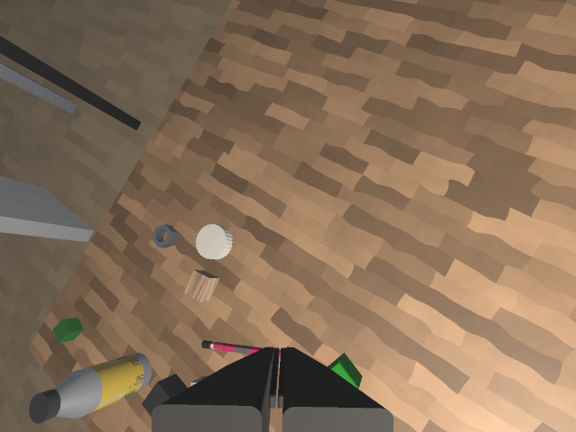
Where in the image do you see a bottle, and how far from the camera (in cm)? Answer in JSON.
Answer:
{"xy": [92, 388], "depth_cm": 36.5}

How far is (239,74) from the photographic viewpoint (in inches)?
19.77

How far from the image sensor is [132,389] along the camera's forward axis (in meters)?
0.422

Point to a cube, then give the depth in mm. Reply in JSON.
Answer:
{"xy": [67, 329], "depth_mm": 487}

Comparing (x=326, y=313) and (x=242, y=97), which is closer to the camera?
(x=326, y=313)

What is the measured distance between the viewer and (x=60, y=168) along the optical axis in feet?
5.384

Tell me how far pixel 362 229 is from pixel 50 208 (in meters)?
1.601

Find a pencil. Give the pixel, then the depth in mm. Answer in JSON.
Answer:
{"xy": [231, 347], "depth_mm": 409}

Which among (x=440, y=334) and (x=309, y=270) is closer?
(x=440, y=334)

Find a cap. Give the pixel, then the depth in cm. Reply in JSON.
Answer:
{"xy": [213, 241], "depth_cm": 43.7}

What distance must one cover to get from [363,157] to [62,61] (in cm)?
218.2

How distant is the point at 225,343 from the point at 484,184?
385mm

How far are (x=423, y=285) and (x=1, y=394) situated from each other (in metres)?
2.064

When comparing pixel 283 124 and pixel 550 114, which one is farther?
pixel 283 124

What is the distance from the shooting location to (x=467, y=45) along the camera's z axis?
392 millimetres

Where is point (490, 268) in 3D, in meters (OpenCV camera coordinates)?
(0.225, 0.059, 0.339)

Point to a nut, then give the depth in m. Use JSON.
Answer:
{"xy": [161, 233], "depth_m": 0.485}

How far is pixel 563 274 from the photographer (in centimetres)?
31.7

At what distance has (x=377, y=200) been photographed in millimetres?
393

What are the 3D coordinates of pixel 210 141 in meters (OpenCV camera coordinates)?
(-0.127, -0.121, 0.496)

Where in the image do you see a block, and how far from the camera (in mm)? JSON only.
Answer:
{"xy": [202, 285], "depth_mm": 423}

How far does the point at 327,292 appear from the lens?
39.2 cm

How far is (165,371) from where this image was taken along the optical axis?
17.53 inches
